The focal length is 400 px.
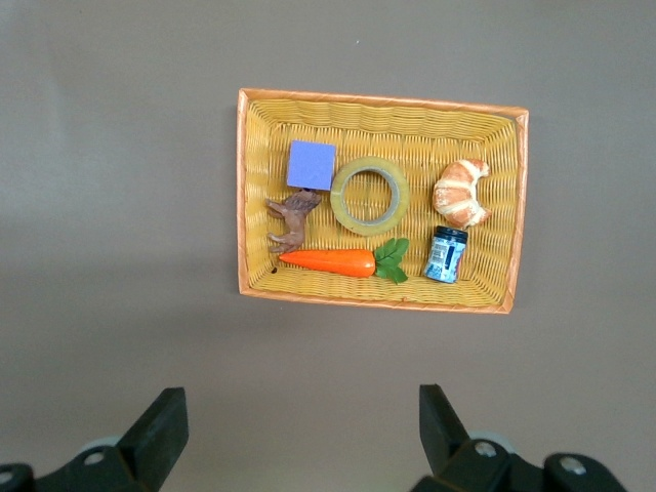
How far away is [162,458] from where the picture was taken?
5.00 inches

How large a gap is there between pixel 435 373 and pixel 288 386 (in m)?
0.239

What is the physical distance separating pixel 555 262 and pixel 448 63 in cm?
35.0

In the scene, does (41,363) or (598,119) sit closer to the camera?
(598,119)

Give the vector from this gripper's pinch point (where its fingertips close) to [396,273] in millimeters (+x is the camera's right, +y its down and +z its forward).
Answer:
(110, -21, 432)

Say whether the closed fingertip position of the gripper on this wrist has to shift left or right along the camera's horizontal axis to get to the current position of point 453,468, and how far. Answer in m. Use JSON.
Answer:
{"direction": "right", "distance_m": 0.041}

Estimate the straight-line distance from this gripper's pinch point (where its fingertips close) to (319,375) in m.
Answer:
0.501

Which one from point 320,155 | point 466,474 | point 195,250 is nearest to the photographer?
point 466,474

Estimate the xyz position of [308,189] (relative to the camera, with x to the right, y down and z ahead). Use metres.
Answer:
(-0.032, -0.085, 0.578)

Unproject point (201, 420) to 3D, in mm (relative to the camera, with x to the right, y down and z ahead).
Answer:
(-213, 286, 651)

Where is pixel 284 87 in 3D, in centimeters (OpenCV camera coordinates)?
(-6.8, -23.8, 58.9)

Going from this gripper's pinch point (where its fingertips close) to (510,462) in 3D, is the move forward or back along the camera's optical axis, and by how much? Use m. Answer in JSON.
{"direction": "back", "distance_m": 0.064}

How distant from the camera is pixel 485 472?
9.5 cm

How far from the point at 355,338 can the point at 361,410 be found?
4.85 inches

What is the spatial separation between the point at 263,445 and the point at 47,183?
53.9 centimetres

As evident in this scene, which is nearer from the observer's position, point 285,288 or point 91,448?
point 91,448

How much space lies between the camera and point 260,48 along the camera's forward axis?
0.582m

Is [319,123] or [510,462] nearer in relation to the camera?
[510,462]

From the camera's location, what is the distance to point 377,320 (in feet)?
2.072

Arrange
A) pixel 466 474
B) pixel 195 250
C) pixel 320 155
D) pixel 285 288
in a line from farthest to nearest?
pixel 195 250, pixel 285 288, pixel 320 155, pixel 466 474

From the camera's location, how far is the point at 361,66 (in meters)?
0.585

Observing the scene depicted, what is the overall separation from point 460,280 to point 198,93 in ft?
1.610

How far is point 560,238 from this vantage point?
617 millimetres

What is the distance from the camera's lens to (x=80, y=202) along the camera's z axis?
1.993ft

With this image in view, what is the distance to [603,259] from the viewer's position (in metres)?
0.621

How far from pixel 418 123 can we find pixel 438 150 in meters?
0.057

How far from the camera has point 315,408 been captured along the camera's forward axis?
649mm
